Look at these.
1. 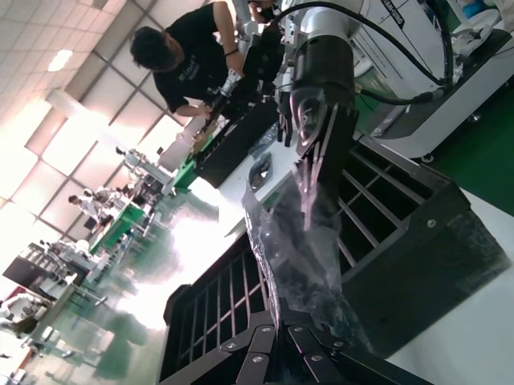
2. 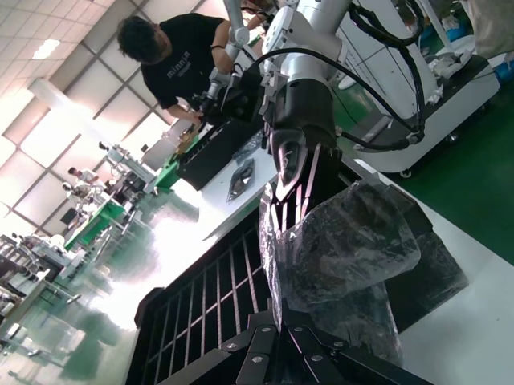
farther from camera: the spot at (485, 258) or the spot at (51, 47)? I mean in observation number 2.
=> The spot at (51, 47).
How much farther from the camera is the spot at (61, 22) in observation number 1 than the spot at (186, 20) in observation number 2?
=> 3.87 metres.
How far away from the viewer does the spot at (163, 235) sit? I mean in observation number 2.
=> 4.11 metres.
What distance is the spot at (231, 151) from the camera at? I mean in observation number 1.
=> 1.59 metres.
